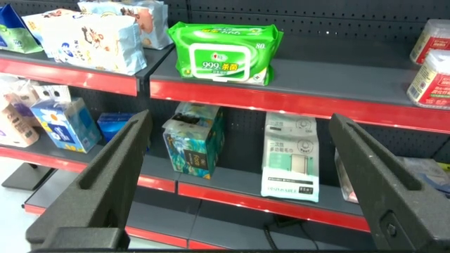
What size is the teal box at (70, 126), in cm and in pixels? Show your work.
Real size ≈ 19.0 cm
Edge pixels: (53, 100), (88, 151)
Size in the image = √((88 − 53)² + (151 − 100)²) = 62 px
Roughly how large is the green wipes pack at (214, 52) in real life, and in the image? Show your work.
Real size ≈ 17.8 cm
Edge pixels: (177, 51), (273, 55)
Size in the image = √((273 − 177)² + (55 − 51)²) = 96 px
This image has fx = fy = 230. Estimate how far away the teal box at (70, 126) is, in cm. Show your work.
Depth = focal length × real size / size in the image = 230 × 19.0 / 62 = 70.5 cm
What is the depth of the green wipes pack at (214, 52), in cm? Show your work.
Depth = focal length × real size / size in the image = 230 × 17.8 / 96 = 42.6 cm
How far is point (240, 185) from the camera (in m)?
0.725
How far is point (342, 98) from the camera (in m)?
0.431
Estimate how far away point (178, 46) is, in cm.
42.6
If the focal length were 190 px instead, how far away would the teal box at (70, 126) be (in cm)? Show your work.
Depth = focal length × real size / size in the image = 190 × 19.0 / 62 = 58.2 cm
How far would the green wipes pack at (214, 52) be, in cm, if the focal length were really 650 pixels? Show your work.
Depth = focal length × real size / size in the image = 650 × 17.8 / 96 = 120.5 cm
